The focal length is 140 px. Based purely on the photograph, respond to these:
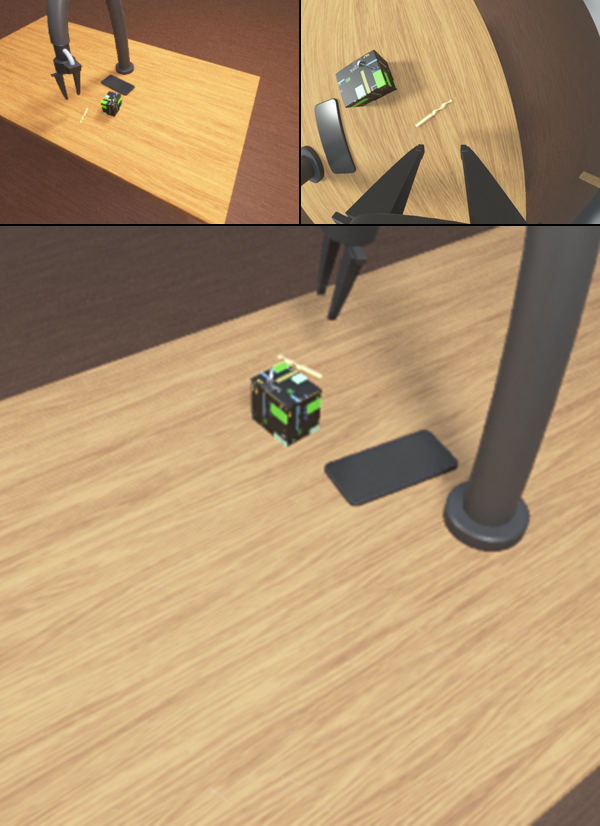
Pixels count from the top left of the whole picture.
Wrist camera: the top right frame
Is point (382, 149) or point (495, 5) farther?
point (495, 5)

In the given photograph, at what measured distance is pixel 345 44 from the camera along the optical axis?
0.610 ft

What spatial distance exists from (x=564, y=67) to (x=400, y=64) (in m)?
1.918

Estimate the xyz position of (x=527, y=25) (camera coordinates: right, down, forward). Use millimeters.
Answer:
(844, -956, 1115)

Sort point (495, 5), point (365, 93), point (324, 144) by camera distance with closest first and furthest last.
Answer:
point (365, 93) → point (324, 144) → point (495, 5)

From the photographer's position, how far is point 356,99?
143 mm

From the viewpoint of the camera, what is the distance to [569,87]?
1.269m

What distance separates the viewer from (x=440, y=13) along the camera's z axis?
0.691 ft

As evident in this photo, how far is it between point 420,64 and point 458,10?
0.449ft

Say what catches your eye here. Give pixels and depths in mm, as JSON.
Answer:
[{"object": "phone", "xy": [333, 137], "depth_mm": 188}, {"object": "bolt", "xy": [360, 64], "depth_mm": 137}, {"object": "box", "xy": [365, 81], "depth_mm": 144}]

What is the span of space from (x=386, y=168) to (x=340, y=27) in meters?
0.307

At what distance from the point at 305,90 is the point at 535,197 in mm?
2210

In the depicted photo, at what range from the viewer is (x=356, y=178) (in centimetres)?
20.7

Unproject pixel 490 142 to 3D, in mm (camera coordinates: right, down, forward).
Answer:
(76, 59, 243)

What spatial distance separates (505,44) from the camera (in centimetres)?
108.8

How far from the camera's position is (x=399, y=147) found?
8.57 inches

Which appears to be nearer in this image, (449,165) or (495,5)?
(449,165)

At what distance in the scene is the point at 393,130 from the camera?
214 mm
